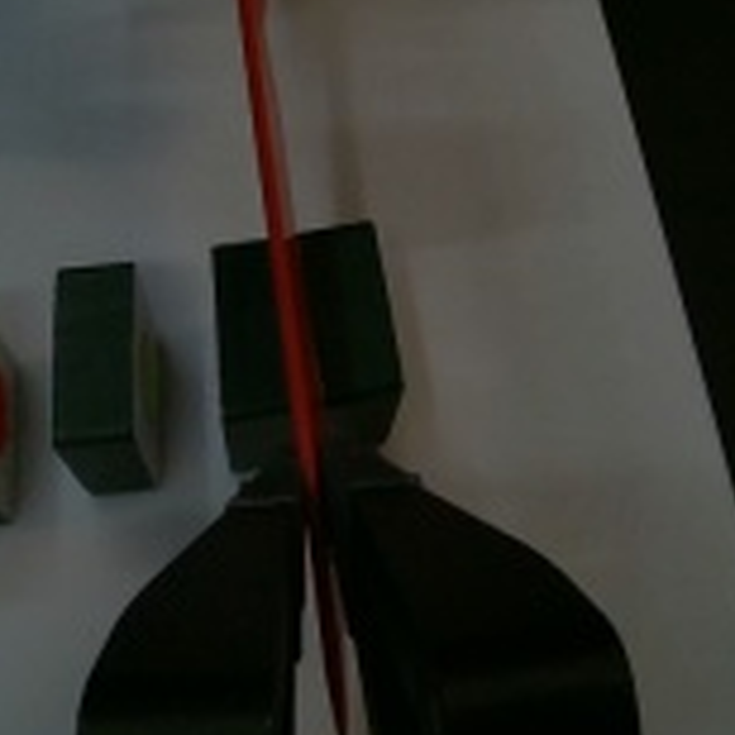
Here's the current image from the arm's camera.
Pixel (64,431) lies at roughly 6.6 in from the camera.
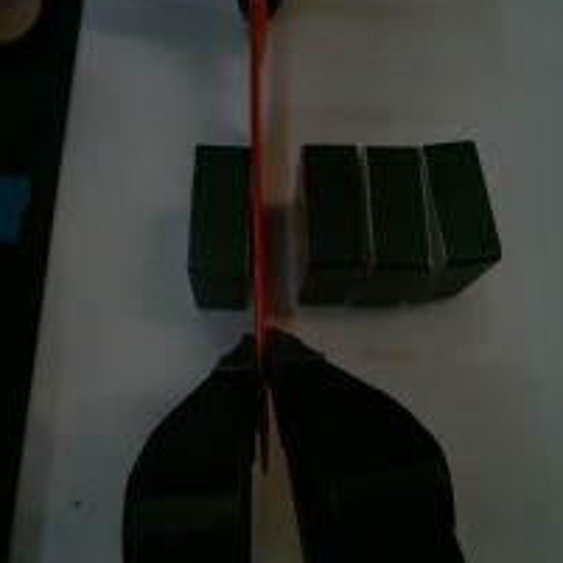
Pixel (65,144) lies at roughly 7.6 in from the camera.
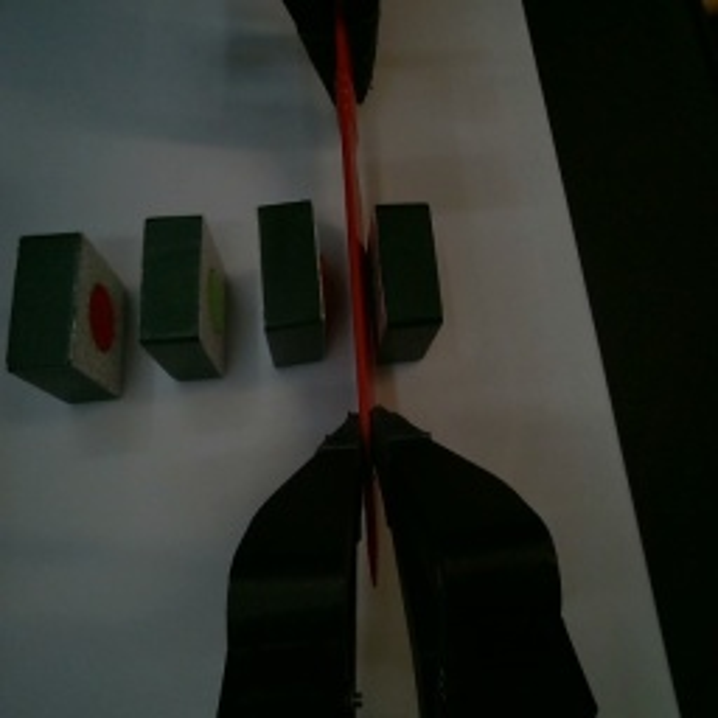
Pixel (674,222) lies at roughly 8.2 in from the camera.
